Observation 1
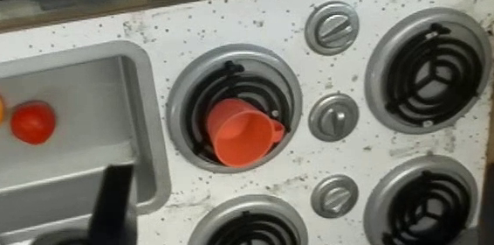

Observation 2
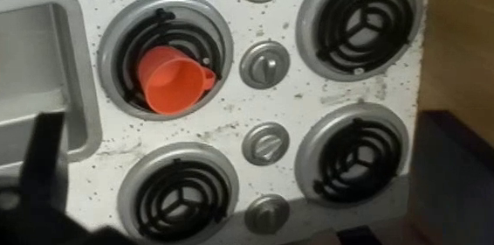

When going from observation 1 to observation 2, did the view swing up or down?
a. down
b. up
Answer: a
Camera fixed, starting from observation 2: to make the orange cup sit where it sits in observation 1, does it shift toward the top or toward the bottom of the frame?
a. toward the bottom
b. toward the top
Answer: a
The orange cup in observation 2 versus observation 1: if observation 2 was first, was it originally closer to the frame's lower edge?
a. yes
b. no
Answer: b
